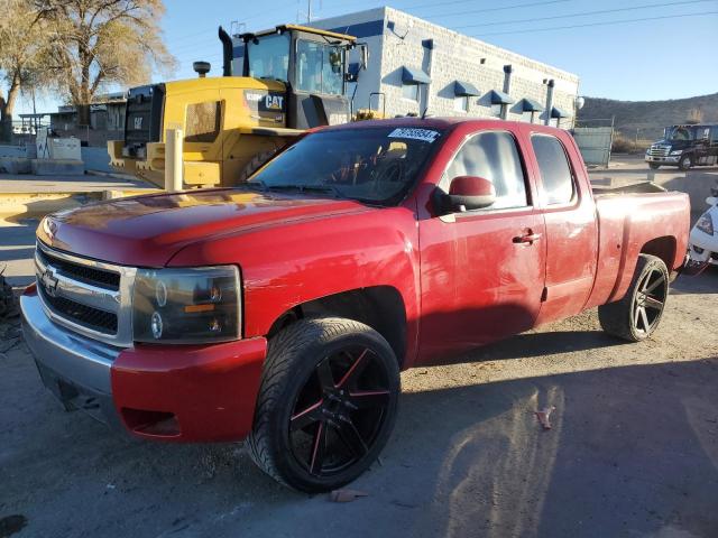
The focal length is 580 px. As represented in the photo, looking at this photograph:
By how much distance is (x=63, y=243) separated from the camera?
2.80 metres

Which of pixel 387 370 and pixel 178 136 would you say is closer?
pixel 387 370

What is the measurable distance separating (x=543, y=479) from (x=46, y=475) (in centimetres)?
255

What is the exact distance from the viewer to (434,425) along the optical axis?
141 inches

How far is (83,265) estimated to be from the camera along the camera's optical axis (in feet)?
8.69

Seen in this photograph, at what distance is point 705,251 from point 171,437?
788 cm

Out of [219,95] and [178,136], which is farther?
[219,95]

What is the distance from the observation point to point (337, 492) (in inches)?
111

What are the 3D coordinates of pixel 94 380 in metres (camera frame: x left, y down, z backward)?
(1.13, 0.48, -2.46)

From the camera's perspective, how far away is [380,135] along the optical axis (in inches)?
151

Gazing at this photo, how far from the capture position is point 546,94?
39688mm

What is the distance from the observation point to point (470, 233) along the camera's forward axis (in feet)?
11.2

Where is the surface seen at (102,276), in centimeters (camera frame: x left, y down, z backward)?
(114, 3, -257)

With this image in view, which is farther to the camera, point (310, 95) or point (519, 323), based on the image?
point (310, 95)

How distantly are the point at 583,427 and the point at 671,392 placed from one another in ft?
3.52

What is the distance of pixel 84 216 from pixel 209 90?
6722 mm

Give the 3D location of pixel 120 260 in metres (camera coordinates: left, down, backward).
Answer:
(1.01, -0.04, -2.46)

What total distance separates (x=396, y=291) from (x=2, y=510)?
212 centimetres

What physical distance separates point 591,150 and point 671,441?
32380mm

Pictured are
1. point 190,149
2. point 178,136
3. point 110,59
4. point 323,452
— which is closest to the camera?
point 323,452

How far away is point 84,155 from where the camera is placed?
87.8 feet

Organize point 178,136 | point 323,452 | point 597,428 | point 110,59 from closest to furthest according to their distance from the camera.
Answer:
point 323,452, point 597,428, point 178,136, point 110,59

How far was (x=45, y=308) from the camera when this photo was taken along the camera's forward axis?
2.98 meters
